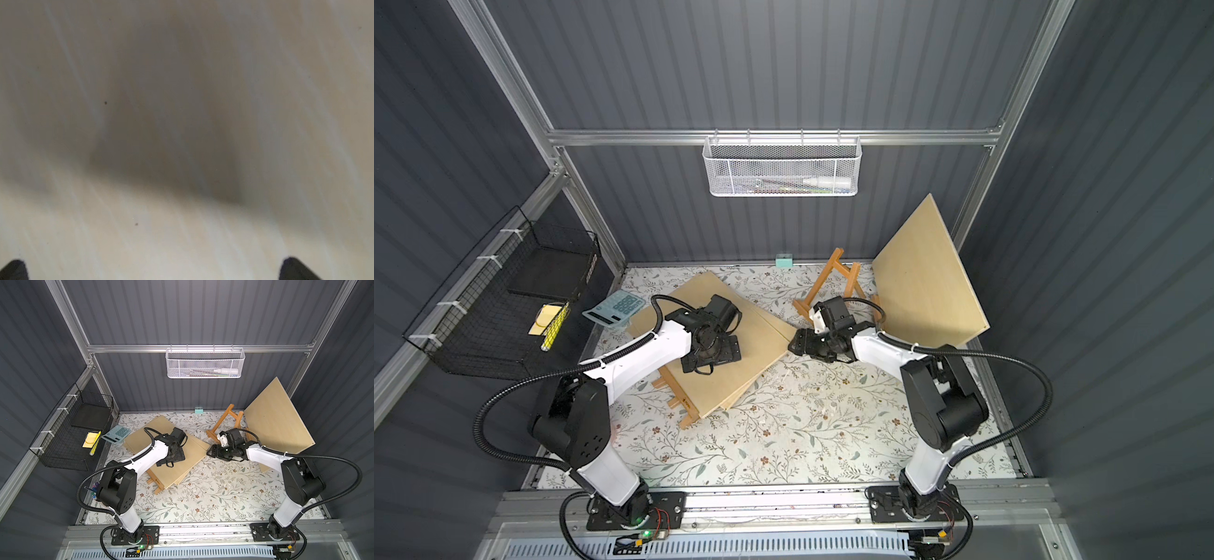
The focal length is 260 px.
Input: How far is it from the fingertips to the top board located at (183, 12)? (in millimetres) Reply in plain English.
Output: About 99 mm from the top board located at (183, 12).
